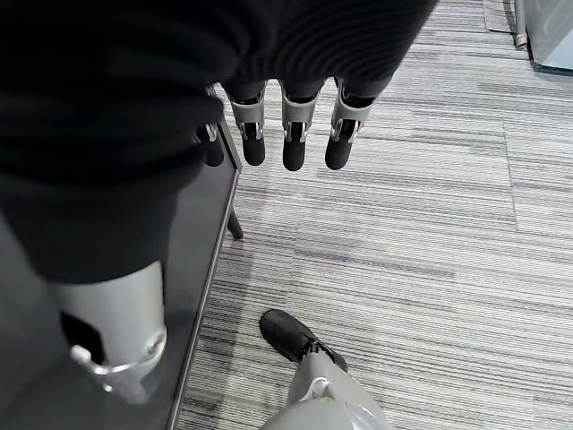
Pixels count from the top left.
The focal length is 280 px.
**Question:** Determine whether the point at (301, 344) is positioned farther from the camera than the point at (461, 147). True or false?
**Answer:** False.

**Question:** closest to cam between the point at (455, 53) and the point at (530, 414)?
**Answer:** The point at (530, 414).

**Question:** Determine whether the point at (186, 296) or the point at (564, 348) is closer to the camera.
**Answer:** The point at (186, 296).

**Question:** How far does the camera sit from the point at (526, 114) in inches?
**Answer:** 27.8 in.

